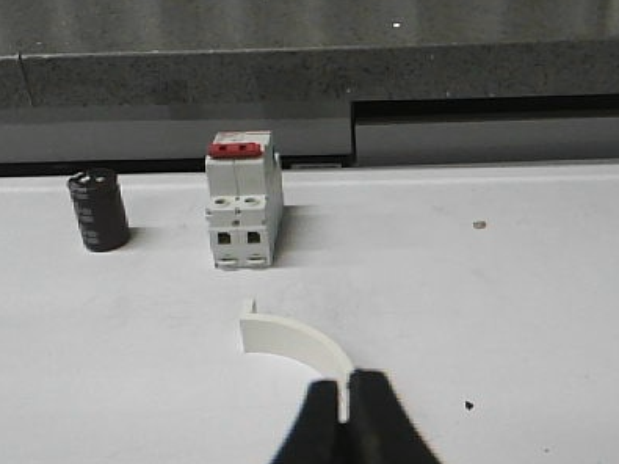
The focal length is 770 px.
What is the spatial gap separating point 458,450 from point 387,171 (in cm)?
27.3

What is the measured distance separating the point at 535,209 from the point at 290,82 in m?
0.188

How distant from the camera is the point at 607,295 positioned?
1.390 ft

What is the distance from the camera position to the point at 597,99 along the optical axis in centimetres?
55.4

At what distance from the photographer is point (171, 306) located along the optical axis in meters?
0.446

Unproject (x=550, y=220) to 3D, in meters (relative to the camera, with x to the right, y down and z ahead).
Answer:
(0.157, -0.008, 0.496)

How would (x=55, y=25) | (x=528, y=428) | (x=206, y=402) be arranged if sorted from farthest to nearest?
(x=55, y=25) > (x=206, y=402) > (x=528, y=428)

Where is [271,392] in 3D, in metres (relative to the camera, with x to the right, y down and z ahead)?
(-0.018, 0.078, 0.379)

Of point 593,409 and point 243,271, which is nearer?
point 593,409

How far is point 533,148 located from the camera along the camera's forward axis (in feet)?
1.873

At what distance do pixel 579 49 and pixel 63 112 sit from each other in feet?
1.219

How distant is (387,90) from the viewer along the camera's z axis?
532mm

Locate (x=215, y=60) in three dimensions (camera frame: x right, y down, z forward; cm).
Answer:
(-6.4, -11.8, 53.2)

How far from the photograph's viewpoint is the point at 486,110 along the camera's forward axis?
0.570 meters

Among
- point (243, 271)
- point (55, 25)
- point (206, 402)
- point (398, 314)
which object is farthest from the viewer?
point (55, 25)

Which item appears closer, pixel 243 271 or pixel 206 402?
pixel 206 402

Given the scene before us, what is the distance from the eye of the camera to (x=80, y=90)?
0.552 m

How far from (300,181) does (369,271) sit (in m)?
0.130

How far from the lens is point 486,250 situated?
47.2cm

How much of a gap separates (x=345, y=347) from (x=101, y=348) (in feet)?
0.429

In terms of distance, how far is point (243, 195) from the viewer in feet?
1.518

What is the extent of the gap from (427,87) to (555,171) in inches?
4.51

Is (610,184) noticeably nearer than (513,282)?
No
